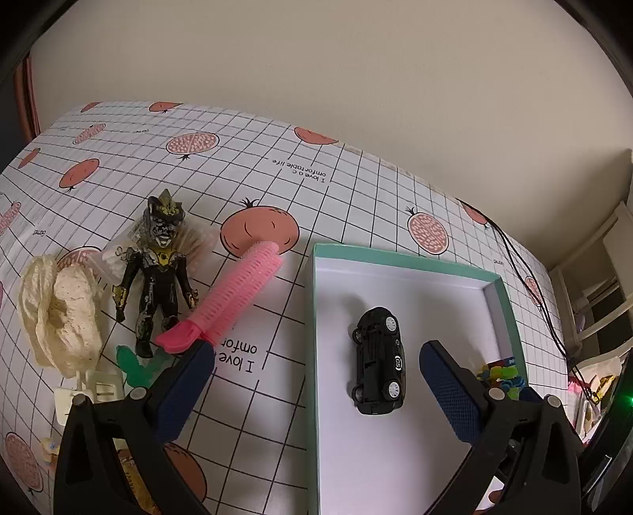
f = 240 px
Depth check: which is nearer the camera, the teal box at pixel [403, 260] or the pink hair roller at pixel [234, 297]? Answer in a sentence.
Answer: The pink hair roller is nearer.
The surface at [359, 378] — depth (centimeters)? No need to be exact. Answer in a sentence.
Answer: It's 15 centimetres away.
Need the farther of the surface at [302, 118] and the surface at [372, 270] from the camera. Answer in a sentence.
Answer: The surface at [302, 118] lies farther out.
